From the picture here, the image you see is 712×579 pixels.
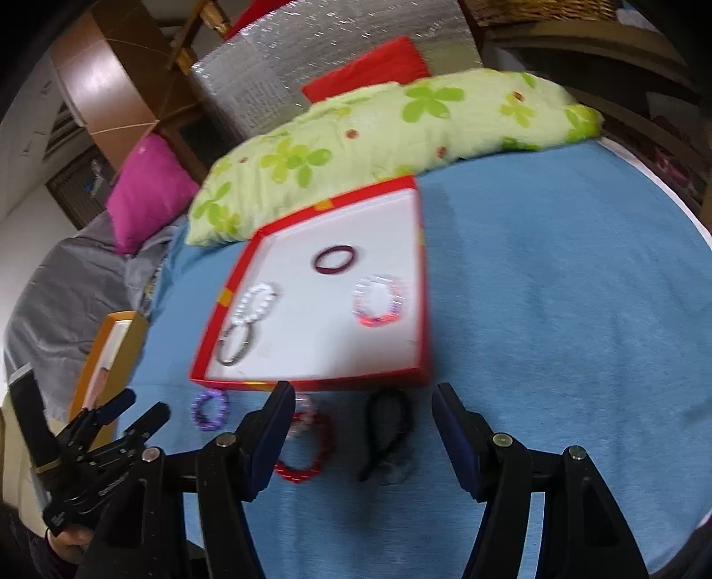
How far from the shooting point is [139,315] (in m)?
0.491

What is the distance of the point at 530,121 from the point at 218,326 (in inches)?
20.87

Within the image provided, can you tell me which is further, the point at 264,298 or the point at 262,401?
the point at 264,298

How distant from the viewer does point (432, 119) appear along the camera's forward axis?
0.303 metres

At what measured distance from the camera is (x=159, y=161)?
2.007 ft

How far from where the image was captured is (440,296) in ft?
0.734

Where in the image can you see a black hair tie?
[384, 427]

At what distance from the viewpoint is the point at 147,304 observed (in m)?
0.578

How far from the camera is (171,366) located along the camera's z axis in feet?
1.164

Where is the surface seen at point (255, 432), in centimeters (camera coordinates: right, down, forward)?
(-3.6, 4.0, 8.1)

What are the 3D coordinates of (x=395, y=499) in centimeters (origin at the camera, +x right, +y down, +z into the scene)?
(2.2, 12.1, 14.9)

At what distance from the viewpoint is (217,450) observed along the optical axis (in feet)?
0.224

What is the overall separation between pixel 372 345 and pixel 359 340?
0.045 feet

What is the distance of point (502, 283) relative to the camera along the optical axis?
20.7 cm

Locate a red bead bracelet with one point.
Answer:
(307, 449)

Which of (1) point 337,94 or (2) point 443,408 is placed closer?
(2) point 443,408

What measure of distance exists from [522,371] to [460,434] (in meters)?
0.110

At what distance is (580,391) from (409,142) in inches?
14.27

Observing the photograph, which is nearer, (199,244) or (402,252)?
(402,252)
